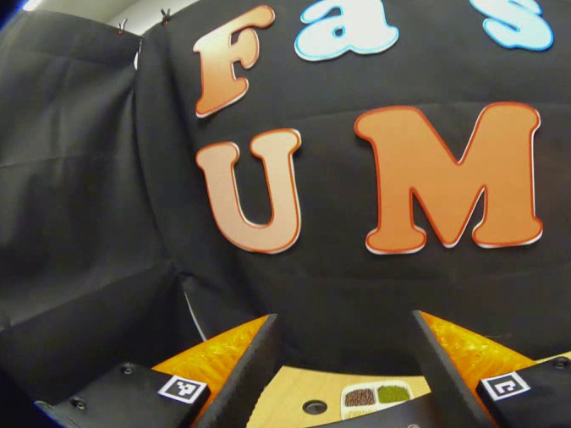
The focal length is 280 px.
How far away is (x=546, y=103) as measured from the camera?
0.934ft

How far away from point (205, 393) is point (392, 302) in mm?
524

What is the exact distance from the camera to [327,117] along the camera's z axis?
19.47 inches

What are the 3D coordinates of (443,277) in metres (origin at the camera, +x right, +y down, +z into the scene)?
(0.302, 0.145, 0.448)

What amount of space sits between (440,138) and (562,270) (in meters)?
0.418

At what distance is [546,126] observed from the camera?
0.974 ft

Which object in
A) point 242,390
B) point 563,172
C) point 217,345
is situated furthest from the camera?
point 563,172

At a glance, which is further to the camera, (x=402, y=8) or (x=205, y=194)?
(x=205, y=194)

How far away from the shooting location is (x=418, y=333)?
0.382ft

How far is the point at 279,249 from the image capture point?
0.612 m

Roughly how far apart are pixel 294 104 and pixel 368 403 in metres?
0.748

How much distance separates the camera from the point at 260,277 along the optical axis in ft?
2.196

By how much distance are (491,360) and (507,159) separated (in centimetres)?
45.5

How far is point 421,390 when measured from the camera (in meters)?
0.425

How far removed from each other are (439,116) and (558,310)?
1.847 feet

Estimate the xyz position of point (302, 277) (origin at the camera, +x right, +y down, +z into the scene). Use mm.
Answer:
(35, 165, 600)

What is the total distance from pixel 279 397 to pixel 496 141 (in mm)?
786

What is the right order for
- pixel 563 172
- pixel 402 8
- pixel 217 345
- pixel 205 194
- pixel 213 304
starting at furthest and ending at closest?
pixel 213 304 > pixel 205 194 > pixel 402 8 > pixel 563 172 > pixel 217 345

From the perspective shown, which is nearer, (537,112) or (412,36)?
(537,112)

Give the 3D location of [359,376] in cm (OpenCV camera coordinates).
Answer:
(15.9, 47.0, 54.9)

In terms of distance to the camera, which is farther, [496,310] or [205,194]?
[205,194]

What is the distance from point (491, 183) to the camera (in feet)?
1.222

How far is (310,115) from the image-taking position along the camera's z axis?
1.676 ft
